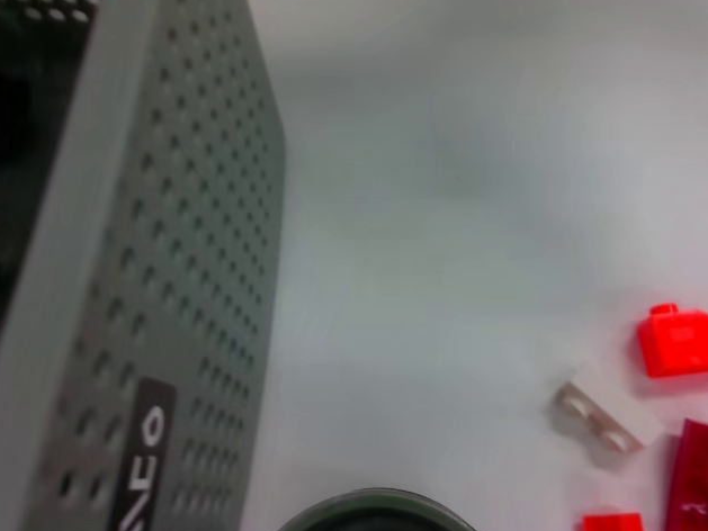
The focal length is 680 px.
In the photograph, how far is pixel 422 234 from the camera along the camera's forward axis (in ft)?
0.87

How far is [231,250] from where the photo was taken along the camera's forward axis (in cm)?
19.2

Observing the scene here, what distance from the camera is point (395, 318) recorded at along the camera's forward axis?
255mm

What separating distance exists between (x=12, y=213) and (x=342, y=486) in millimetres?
171

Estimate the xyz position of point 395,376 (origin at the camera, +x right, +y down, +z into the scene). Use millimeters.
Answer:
(15, 40, 247)

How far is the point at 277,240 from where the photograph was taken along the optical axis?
252 mm

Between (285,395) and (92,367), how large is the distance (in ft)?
0.45

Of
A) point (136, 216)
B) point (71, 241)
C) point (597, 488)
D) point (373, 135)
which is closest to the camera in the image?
point (71, 241)

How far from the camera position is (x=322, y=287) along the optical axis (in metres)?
0.26

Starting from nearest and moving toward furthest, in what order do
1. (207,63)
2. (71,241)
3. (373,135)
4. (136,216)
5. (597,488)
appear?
1. (71,241)
2. (136,216)
3. (207,63)
4. (597,488)
5. (373,135)

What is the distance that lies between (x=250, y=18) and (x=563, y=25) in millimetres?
147

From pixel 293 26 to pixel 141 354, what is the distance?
210 millimetres

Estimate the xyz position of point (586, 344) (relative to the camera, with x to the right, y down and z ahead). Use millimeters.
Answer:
(82, 28, 245)

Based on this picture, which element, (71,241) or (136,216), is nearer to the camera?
(71,241)

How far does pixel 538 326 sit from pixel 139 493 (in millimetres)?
157

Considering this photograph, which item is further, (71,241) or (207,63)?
(207,63)

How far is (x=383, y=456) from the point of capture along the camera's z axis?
23.8 cm

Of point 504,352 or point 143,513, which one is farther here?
point 504,352

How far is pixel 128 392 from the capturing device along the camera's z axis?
13.1 cm

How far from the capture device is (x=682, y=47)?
28.2 cm

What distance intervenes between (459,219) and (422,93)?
59 millimetres

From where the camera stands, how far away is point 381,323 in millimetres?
255

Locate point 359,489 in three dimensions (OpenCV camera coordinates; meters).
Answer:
(0.002, 0.076, 0.233)
